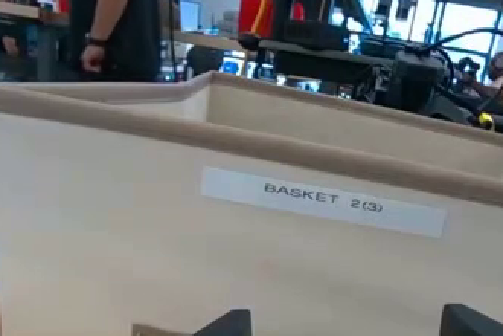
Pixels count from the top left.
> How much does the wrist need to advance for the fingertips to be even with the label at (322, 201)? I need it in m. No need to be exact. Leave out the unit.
0.10
